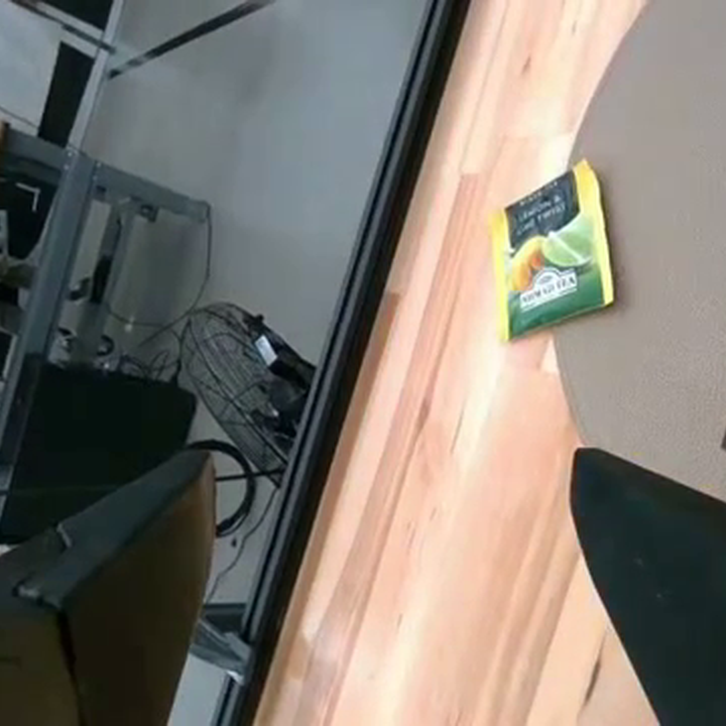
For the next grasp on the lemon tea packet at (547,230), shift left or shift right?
right
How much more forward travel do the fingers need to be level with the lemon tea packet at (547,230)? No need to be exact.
9 inches
